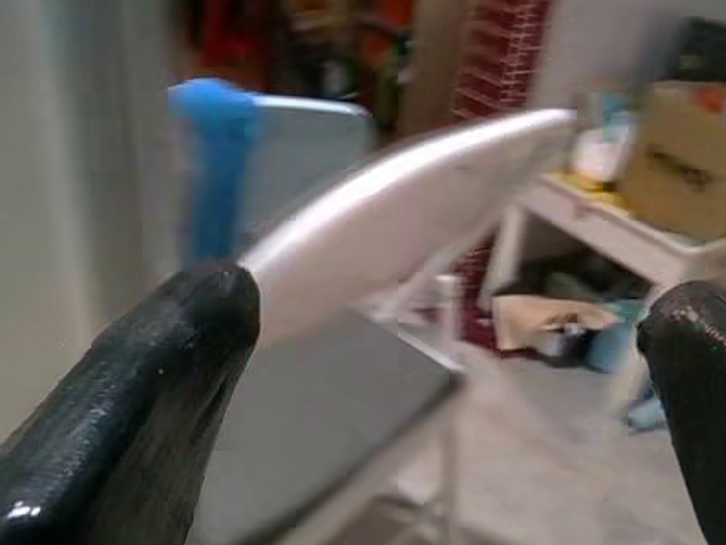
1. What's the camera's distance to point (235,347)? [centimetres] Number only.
9.4
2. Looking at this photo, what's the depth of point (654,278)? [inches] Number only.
47.0
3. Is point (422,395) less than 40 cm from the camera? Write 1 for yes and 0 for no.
0
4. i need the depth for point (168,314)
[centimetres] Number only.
8.1
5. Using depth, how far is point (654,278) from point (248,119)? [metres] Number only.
0.813
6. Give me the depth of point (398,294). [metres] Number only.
0.846
